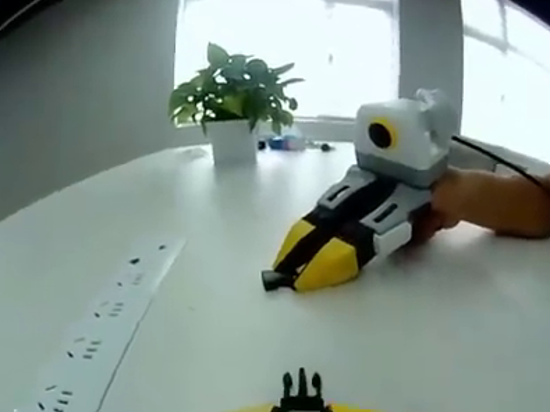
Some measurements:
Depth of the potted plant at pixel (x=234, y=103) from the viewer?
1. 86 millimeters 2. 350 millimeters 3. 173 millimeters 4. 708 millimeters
4
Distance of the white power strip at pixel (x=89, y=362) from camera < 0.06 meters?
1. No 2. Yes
1
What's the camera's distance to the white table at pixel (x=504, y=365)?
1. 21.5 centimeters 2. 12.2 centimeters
2
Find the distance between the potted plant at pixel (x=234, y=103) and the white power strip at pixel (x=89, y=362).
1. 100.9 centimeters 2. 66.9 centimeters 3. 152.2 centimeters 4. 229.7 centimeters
2
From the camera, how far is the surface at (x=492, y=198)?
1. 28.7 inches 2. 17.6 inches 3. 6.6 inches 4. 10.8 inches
4
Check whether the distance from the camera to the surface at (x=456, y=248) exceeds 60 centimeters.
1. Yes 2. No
2
